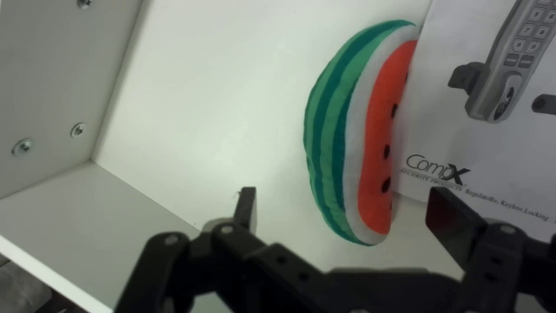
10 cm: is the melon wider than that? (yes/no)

No.

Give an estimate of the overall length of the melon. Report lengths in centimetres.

~11.9 cm.

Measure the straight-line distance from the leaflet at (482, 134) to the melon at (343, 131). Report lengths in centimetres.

~9.5 cm.

